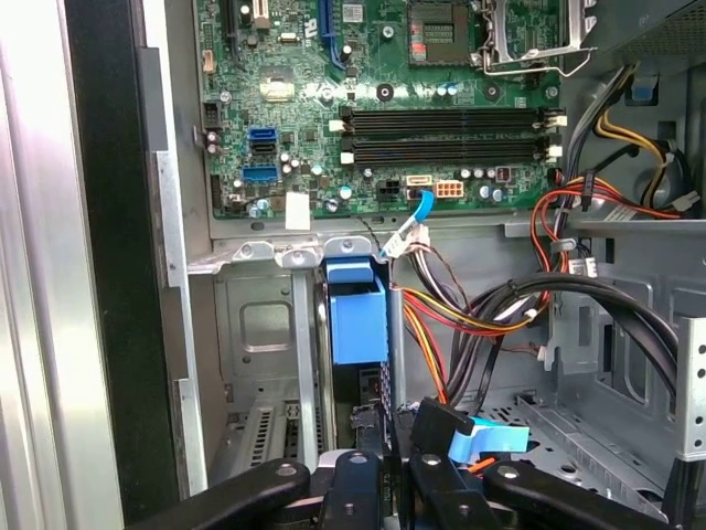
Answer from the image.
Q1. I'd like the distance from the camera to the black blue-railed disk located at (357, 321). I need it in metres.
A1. Around 0.164 m.

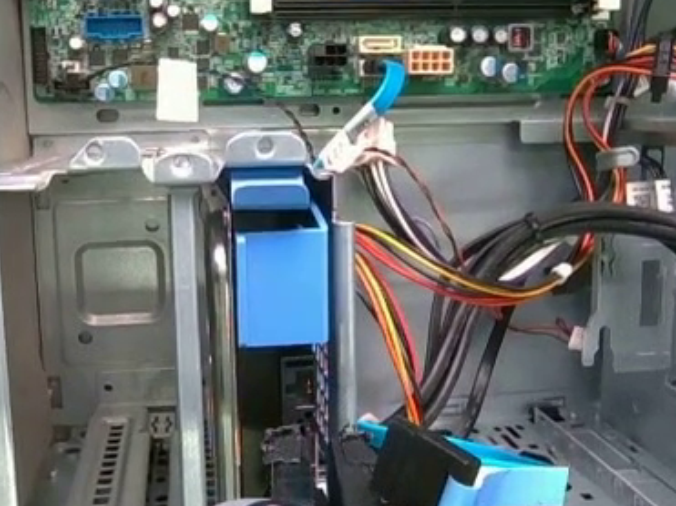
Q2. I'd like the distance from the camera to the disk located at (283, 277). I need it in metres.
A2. Around 0.160 m.

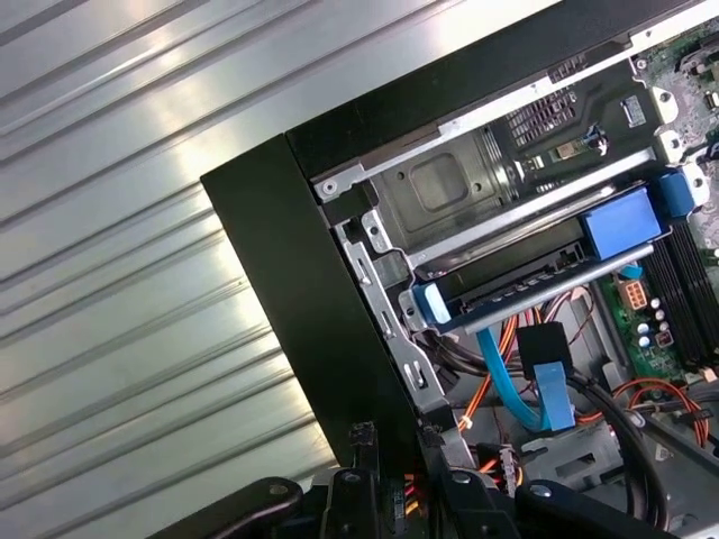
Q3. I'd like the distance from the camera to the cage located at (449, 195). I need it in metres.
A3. Around 0.330 m.

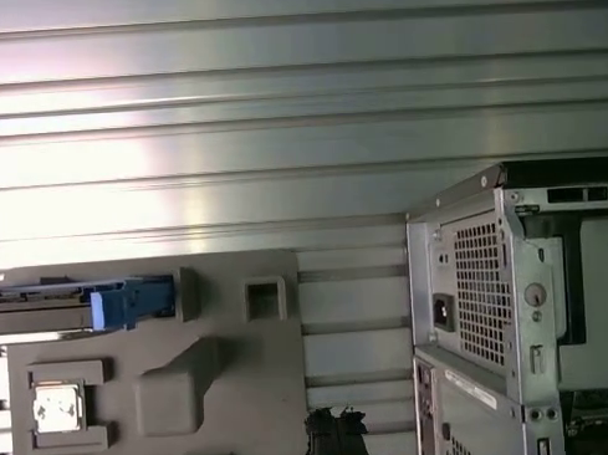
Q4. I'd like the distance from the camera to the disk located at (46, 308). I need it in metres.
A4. Around 0.212 m.

